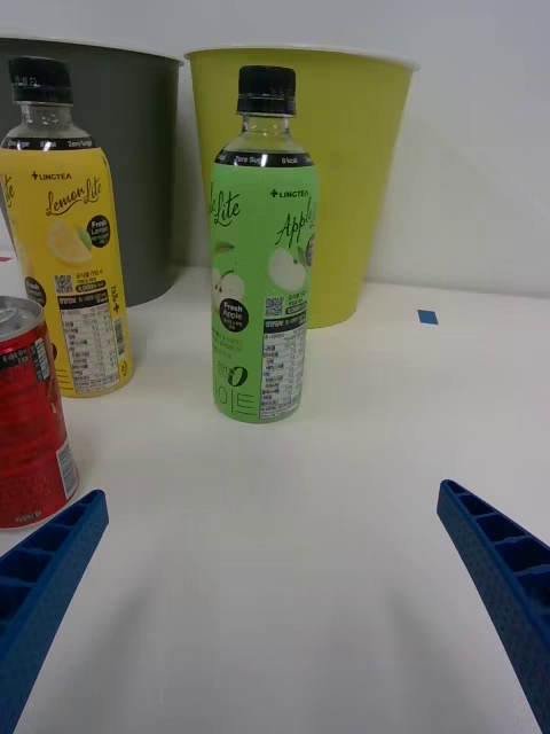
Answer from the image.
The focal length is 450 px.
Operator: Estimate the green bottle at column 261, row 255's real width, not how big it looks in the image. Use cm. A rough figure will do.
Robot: 6
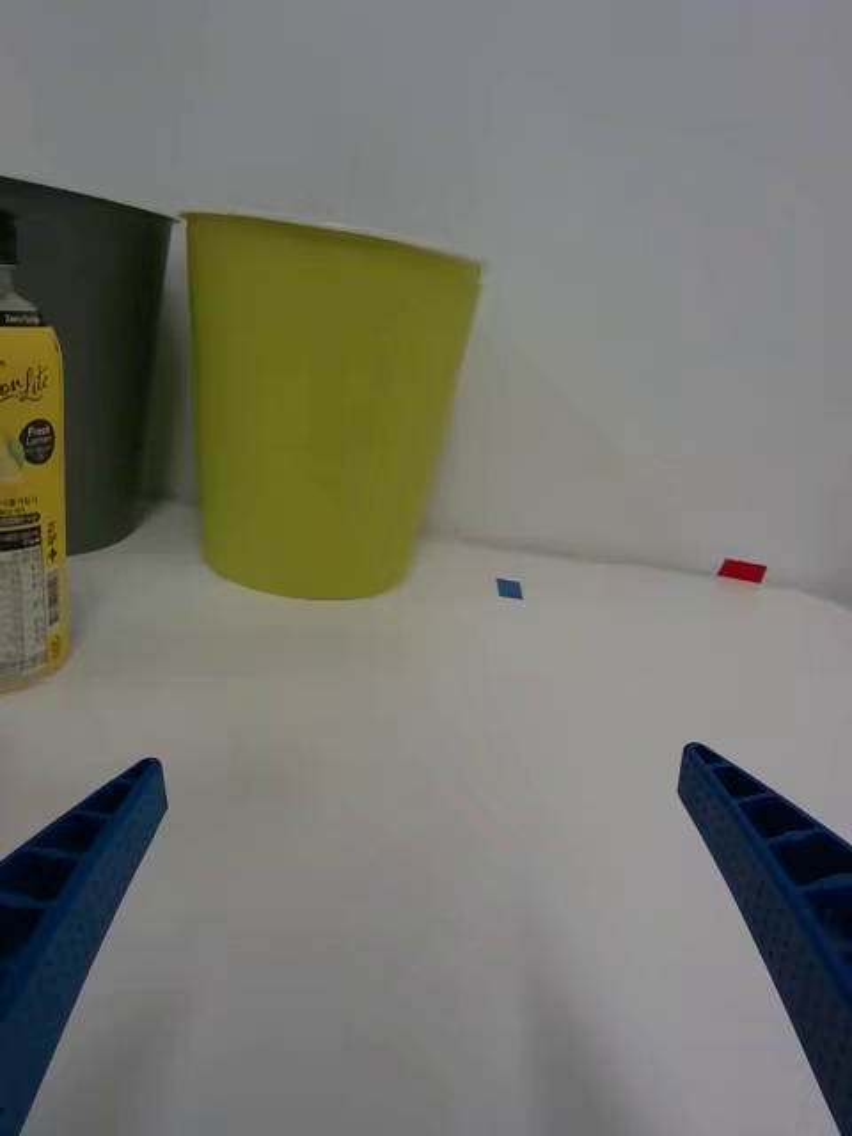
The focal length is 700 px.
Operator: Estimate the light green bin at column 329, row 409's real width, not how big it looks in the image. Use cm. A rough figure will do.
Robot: 17
